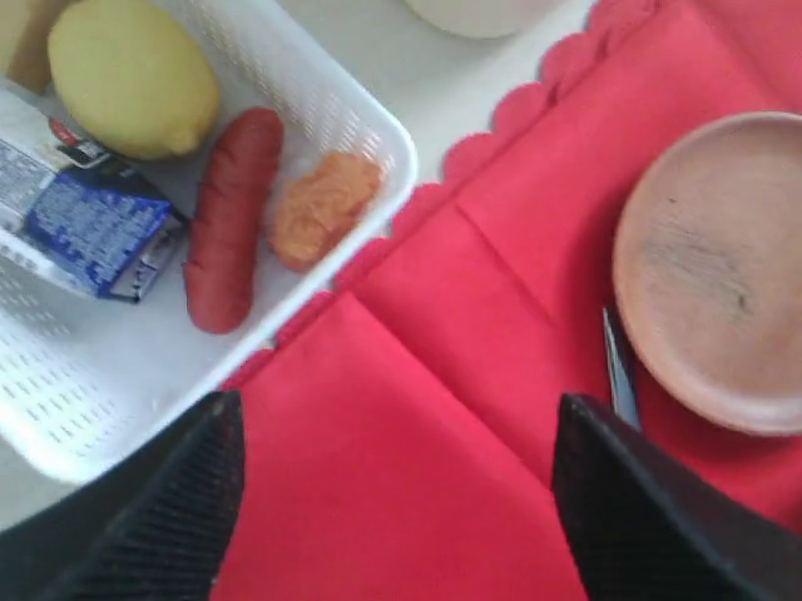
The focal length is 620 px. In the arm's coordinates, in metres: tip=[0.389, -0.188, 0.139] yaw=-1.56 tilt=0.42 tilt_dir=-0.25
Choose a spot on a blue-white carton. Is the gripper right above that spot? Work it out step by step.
Blue-white carton: pixel (94, 219)
Where the gripper would land: (363, 361)
Gap right in the picture ~ -0.096 m
Gap up in the picture ~ 0.054 m
Picture right, in the arm's axes = (cos(yaw), sin(yaw)) = (cos(-1.56), sin(-1.56)) = (0.011, -1.000)
Picture up, in the arm's axes = (-sin(yaw), cos(yaw)) = (1.000, 0.011)
Move = gap right * picture right + gap up * picture up = -0.096 * (0.011, -1.000) + 0.054 * (1.000, 0.011) = (0.053, 0.097) m
Target = tip + move = (0.389, -0.188) + (0.053, 0.097) = (0.442, -0.091) m
Distance to move = sqrt(0.053**2 + 0.097**2) = 0.111 m
Lined up (within 0.02 m)? 0.111 >= 0.02, so no
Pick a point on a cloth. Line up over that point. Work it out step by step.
Cloth: pixel (397, 406)
Where the gripper would land: (363, 361)
Gap right in the picture ~ 0.015 m
Gap up in the picture ~ -0.020 m
Picture right, in the arm's axes = (cos(yaw), sin(yaw)) = (cos(-1.56), sin(-1.56)) = (0.011, -1.000)
Picture up, in the arm's axes = (-sin(yaw), cos(yaw)) = (1.000, 0.011)
Move = gap right * picture right + gap up * picture up = 0.015 * (0.011, -1.000) + (-0.020) * (1.000, 0.011) = (-0.020, -0.015) m
Target = tip + move = (0.389, -0.188) + (-0.020, -0.015) = (0.369, -0.203) m
Distance to move = sqrt((-0.020)**2 + (-0.015)**2) = 0.025 m
Already lined up (within 0.02 m)? 0.025 >= 0.02, so no
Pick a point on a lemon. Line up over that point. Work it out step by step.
Lemon: pixel (132, 75)
Where the gripper would land: (363, 361)
Gap right in the picture ~ -0.086 m
Gap up in the picture ~ 0.107 m
Picture right, in the arm's axes = (cos(yaw), sin(yaw)) = (cos(-1.56), sin(-1.56)) = (0.011, -1.000)
Picture up, in the arm's axes = (-sin(yaw), cos(yaw)) = (1.000, 0.011)
Move = gap right * picture right + gap up * picture up = -0.086 * (0.011, -1.000) + 0.107 * (1.000, 0.011) = (0.106, 0.087) m
Target = tip + move = (0.389, -0.188) + (0.106, 0.087) = (0.495, -0.101) m
Distance to move = sqrt(0.106**2 + 0.087**2) = 0.137 m
Already lined up (within 0.02 m)? 0.137 >= 0.02, so no
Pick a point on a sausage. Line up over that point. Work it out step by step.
Sausage: pixel (232, 219)
Where the gripper would land: (363, 361)
Gap right in the picture ~ -0.053 m
Gap up in the picture ~ 0.059 m
Picture right, in the arm's axes = (cos(yaw), sin(yaw)) = (cos(-1.56), sin(-1.56)) = (0.011, -1.000)
Picture up, in the arm's axes = (-sin(yaw), cos(yaw)) = (1.000, 0.011)
Move = gap right * picture right + gap up * picture up = -0.053 * (0.011, -1.000) + 0.059 * (1.000, 0.011) = (0.058, 0.054) m
Target = tip + move = (0.389, -0.188) + (0.058, 0.054) = (0.447, -0.134) m
Distance to move = sqrt(0.058**2 + 0.054**2) = 0.079 m
Already lined up (within 0.02 m)? 0.079 >= 0.02, so no
